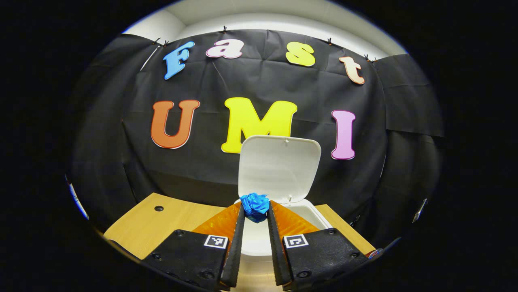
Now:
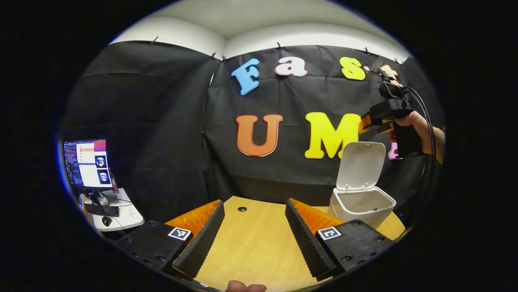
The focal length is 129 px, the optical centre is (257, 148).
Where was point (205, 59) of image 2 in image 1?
[146, 44]
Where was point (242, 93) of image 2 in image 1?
[165, 77]
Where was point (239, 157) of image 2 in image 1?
[153, 150]
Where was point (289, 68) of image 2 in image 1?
[222, 50]
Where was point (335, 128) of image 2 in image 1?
[260, 117]
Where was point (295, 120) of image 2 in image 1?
[213, 107]
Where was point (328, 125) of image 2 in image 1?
[251, 114]
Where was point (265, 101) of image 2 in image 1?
[186, 85]
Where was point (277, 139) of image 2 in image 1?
[190, 129]
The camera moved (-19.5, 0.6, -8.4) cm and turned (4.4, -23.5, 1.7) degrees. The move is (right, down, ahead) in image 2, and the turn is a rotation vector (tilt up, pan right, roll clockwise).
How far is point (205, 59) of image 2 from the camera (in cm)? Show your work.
In image 1: (146, 44)
Lens distortion: too large to triangulate
Depth ≈ 73.0 cm
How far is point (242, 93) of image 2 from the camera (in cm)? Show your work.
In image 1: (165, 77)
Lens distortion: too large to triangulate
Depth ≈ 80.9 cm
